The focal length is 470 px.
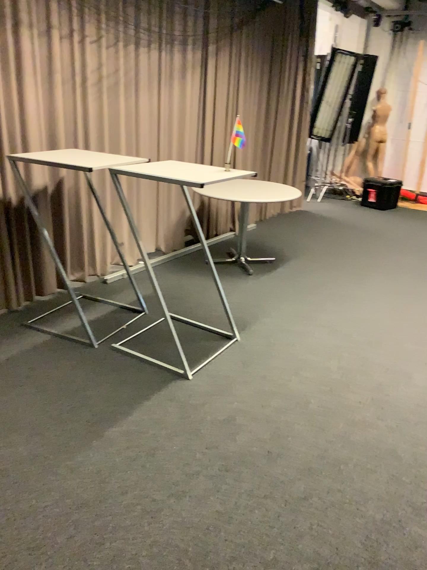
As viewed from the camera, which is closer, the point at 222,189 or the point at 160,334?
the point at 222,189

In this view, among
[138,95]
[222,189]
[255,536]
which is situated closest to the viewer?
[255,536]

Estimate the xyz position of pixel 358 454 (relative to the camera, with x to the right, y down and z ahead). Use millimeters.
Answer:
(664, 801, 2162)

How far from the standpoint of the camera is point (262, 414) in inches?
94.6

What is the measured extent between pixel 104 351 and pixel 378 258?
10.6 feet

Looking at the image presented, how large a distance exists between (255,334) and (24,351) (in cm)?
147

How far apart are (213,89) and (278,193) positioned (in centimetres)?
205

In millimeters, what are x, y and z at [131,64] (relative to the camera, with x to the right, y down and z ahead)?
(-645, -1694, 3746)

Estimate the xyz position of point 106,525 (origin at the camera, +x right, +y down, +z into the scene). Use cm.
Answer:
(-39, 90, 172)

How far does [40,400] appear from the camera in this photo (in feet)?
7.84

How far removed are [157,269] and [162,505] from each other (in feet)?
8.75

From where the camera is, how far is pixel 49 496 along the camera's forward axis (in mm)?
1827

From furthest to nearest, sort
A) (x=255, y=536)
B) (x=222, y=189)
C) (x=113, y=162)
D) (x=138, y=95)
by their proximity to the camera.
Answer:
(x=138, y=95) > (x=222, y=189) > (x=113, y=162) > (x=255, y=536)

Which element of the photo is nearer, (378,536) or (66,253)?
(378,536)

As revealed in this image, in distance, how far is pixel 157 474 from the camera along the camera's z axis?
197 cm

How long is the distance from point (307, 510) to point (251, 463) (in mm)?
312

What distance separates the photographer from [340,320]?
350 centimetres

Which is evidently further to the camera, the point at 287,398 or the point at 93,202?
the point at 93,202

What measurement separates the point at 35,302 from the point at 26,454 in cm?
156

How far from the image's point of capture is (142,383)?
2.59 metres

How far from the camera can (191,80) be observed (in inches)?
173

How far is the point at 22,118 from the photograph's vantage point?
3.06 metres

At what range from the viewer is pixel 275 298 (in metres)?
3.81
